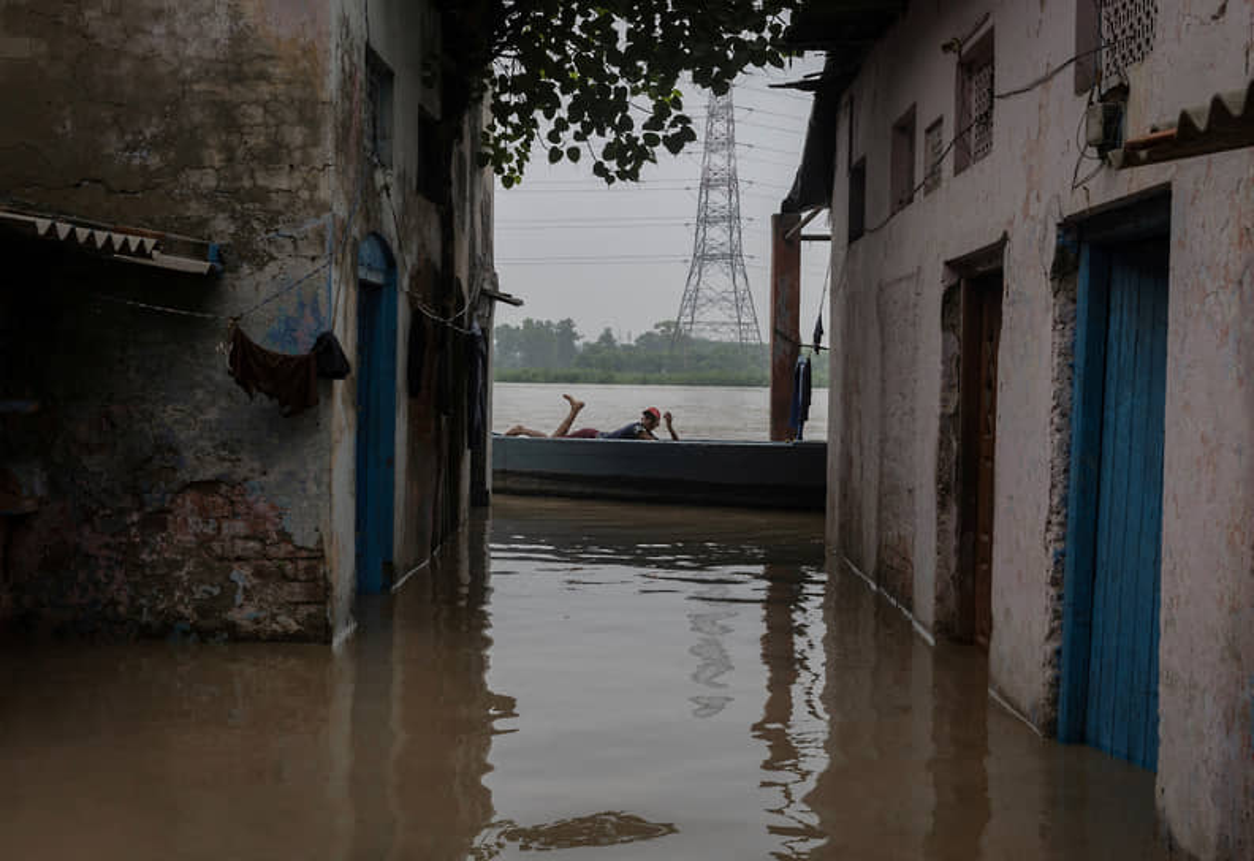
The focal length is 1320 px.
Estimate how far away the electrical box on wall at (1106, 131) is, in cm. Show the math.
Edges: (1103, 101), (1103, 155)
Physical span ≈ 22.7 cm
Apparent span = 155 − 101 = 54 px
Distance from the camera = focal length × physical span ÷ apparent span = 1320 × 22.7 ÷ 54 = 554.9 cm
